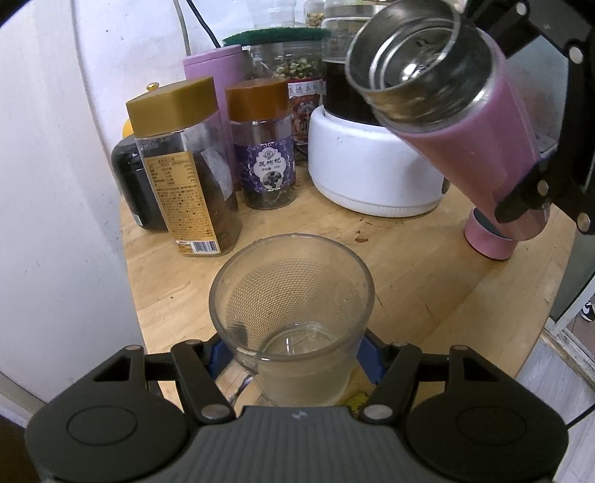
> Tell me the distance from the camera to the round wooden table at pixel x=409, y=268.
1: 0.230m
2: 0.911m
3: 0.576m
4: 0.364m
1
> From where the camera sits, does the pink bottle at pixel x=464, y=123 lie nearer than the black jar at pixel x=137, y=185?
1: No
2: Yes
2
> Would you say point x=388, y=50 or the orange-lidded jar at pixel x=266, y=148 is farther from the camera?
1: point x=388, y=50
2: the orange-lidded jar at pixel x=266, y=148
2
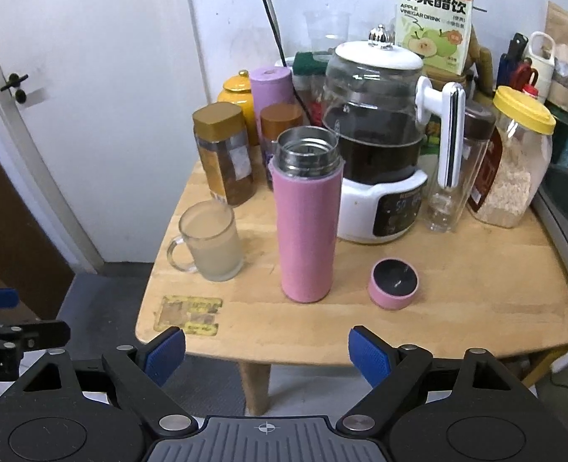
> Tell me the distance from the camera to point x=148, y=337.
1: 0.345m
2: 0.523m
1
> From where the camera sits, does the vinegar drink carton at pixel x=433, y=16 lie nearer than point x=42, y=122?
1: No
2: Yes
2
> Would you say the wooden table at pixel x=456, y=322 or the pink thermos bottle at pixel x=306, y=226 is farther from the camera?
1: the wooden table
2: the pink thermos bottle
1
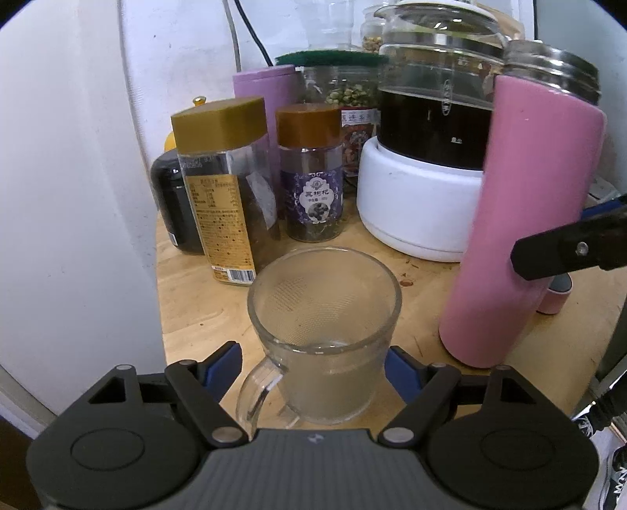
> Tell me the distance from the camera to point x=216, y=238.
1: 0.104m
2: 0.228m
2
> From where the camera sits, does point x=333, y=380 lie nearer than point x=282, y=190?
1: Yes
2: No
1
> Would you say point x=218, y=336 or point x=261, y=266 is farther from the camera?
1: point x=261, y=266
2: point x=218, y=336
1
